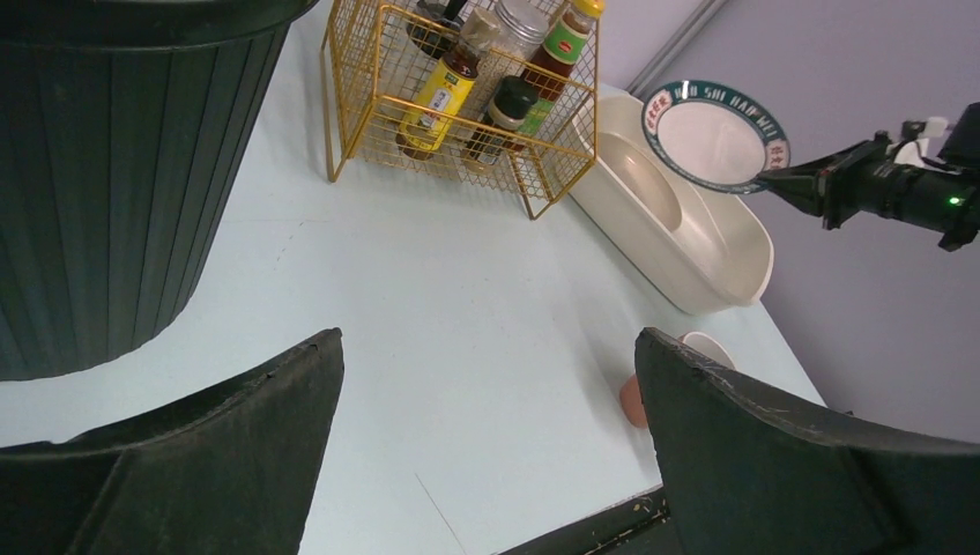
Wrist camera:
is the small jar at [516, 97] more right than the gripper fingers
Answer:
Yes.
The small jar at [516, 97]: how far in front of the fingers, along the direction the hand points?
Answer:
37.2 centimeters.
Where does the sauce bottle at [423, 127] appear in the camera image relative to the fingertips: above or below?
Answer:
Above.
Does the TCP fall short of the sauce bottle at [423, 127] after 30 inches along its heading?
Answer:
No.
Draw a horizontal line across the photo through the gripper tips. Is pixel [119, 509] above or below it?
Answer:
Below.
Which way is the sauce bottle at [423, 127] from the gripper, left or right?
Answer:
Left.
